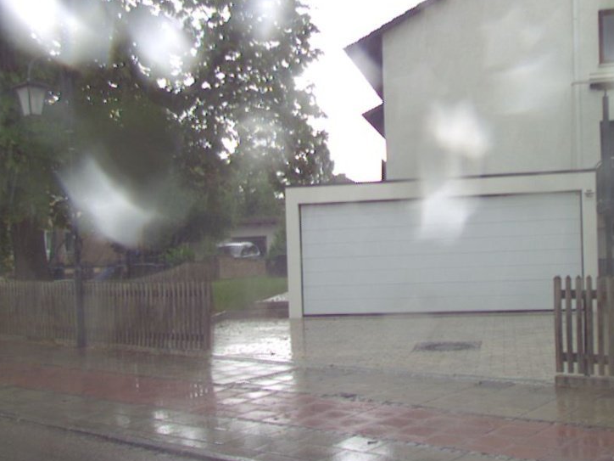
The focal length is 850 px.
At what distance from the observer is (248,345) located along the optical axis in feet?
44.8

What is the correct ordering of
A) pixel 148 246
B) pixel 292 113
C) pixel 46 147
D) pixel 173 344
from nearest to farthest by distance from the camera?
pixel 173 344, pixel 46 147, pixel 292 113, pixel 148 246

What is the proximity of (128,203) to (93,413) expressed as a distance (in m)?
10.2

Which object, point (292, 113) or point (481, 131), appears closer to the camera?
point (292, 113)

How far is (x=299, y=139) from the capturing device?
1948cm

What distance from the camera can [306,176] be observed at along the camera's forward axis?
66.5 ft

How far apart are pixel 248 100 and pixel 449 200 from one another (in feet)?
17.6

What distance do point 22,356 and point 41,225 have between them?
172 inches

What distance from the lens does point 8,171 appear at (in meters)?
17.7

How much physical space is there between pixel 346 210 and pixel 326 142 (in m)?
3.42

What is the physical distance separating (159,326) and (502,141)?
12.4 m

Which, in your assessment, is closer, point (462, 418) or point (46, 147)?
point (462, 418)

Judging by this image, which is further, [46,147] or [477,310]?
[46,147]

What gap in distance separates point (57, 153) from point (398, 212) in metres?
6.93

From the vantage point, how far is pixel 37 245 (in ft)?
62.0

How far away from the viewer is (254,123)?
19.8m

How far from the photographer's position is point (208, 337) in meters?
12.1

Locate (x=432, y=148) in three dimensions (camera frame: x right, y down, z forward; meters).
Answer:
(3.34, -2.08, 22.53)

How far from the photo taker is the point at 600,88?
65.9 ft

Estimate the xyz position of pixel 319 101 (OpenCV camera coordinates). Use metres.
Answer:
(0.33, -3.31, 22.68)

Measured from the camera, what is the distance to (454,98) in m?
22.5

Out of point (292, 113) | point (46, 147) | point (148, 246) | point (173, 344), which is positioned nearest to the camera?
point (173, 344)

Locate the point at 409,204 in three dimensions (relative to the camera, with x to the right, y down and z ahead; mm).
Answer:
(2007, -496, 16640)
